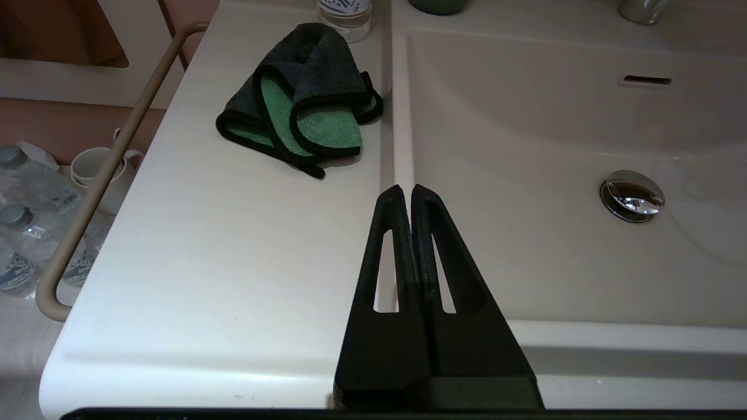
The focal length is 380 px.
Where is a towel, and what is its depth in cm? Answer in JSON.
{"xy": [304, 100], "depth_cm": 34.0}
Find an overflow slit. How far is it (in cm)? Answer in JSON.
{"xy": [644, 80], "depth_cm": 44.3}
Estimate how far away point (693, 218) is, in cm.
42.6
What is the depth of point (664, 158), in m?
0.475
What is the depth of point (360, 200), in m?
0.341
